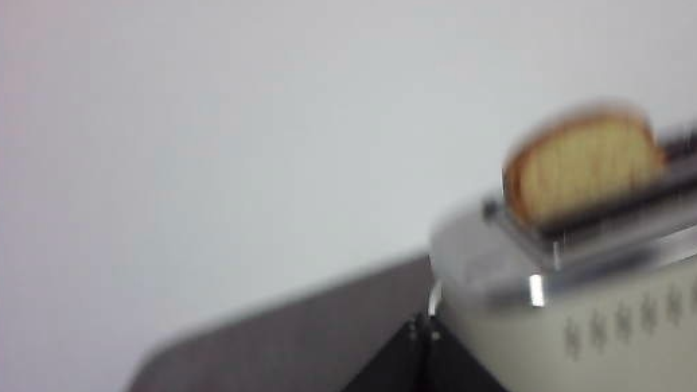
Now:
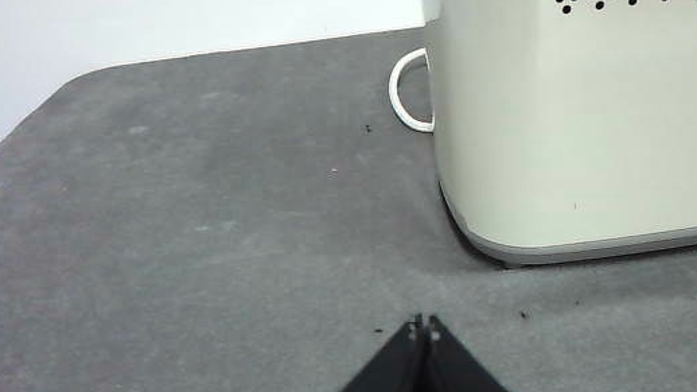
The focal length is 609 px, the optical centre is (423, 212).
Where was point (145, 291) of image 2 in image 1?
out of view
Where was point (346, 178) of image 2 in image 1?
out of view
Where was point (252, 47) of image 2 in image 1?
[302, 297]
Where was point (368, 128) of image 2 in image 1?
hidden
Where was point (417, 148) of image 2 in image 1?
out of view
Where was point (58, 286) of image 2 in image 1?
out of view
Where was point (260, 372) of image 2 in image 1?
out of view
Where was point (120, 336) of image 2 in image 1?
out of view
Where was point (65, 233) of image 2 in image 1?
out of view
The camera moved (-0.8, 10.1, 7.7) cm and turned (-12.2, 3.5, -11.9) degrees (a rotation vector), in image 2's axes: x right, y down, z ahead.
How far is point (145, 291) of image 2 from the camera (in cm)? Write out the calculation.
Match in image 1: out of view, so can't triangulate
Depth by eye ≈ 36.3 cm
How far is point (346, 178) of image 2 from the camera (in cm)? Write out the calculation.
Match in image 1: out of view, so can't triangulate
Depth by eye ≈ 45.1 cm
